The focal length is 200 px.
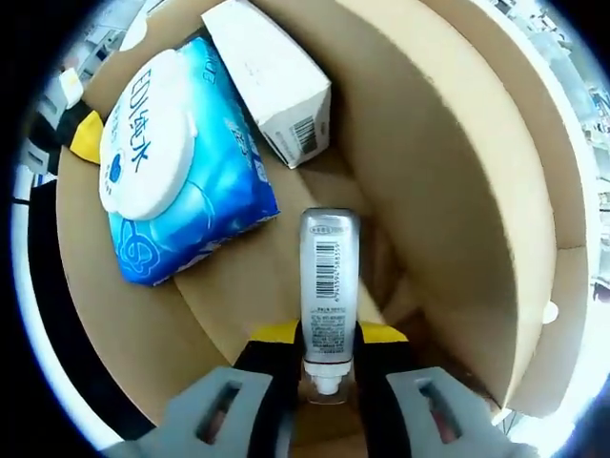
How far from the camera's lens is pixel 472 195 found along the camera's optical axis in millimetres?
35

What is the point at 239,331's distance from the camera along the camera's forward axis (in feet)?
0.394

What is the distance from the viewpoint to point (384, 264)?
0.119 m

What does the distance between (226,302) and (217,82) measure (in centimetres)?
14.0

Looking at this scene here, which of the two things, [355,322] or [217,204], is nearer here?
[217,204]

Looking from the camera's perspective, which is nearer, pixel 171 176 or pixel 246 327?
pixel 171 176

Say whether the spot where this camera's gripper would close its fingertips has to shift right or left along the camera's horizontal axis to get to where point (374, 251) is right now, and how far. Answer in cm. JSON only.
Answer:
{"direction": "right", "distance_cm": 2.1}

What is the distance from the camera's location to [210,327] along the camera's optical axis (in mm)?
120

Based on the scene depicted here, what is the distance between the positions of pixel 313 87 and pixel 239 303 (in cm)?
12.5

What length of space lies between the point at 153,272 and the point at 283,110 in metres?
0.098

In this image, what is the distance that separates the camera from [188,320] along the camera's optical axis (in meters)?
0.113

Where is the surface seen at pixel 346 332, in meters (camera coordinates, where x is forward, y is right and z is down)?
(0.093, 0.013, 0.050)

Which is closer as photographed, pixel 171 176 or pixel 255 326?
pixel 171 176

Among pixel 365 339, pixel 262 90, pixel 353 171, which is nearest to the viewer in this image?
pixel 262 90

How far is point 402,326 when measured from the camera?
120 millimetres

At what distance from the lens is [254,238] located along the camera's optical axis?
0.117 meters

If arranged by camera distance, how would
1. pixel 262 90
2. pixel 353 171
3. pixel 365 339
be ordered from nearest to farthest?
pixel 262 90 < pixel 365 339 < pixel 353 171

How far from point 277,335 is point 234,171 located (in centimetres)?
7.5

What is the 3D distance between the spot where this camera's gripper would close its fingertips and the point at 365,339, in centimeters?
4.5

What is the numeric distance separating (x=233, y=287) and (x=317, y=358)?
0.222ft

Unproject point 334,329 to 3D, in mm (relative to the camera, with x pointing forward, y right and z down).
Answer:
(93, 7, 48)

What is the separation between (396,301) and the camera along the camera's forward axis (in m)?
0.120

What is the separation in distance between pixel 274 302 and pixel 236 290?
0.026 m

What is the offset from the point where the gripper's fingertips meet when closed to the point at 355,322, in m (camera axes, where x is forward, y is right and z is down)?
(-0.024, 0.008, -0.006)

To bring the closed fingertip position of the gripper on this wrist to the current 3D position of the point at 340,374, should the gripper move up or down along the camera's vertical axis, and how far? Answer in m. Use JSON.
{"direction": "down", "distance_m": 0.024}

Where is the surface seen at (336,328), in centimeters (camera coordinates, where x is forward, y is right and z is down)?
(9.3, 0.8, 4.7)

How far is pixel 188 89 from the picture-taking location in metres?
0.060
